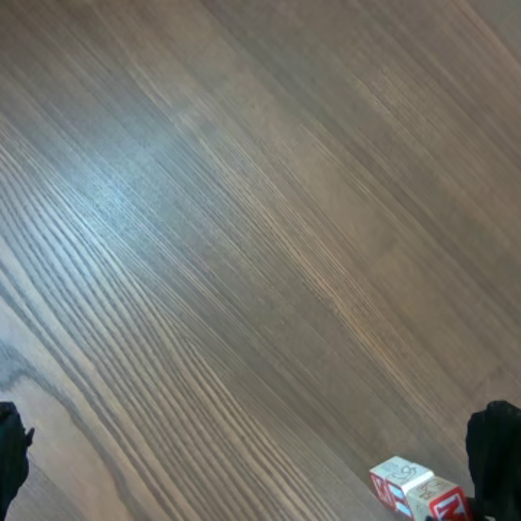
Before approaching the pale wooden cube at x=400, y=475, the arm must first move 5 inches right and 10 inches down.
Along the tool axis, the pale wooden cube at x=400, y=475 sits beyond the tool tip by 8 inches.
